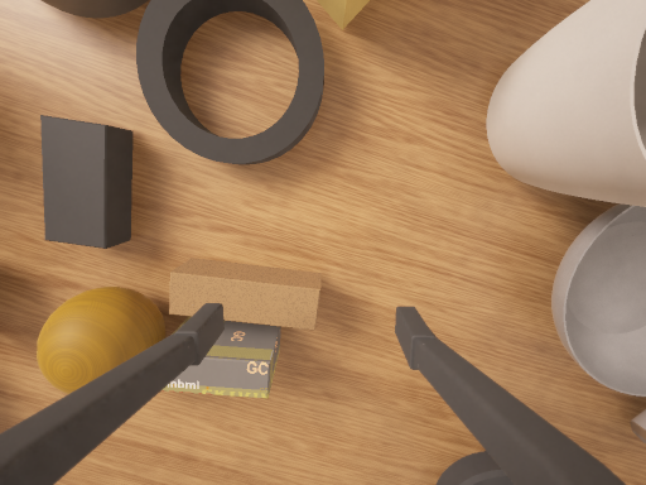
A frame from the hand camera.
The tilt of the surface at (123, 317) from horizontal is 66 degrees.
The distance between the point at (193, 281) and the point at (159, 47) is 13 cm.
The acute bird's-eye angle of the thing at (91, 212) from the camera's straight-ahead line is 9 degrees.
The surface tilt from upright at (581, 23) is 2 degrees.
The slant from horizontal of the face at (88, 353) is 25 degrees.
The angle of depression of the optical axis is 78 degrees.
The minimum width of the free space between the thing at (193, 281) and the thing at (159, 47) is 7 cm.
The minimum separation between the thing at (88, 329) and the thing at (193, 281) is 1 cm.
